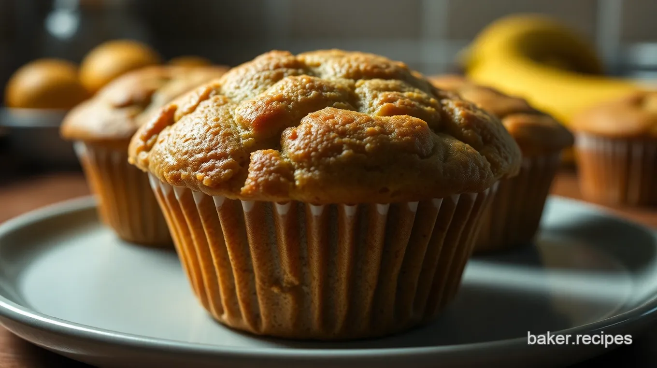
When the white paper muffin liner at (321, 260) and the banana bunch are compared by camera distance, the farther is the banana bunch.
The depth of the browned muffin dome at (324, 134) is 209 mm.
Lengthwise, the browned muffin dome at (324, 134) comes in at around 78 mm.
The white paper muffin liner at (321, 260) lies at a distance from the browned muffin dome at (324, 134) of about 28 mm.
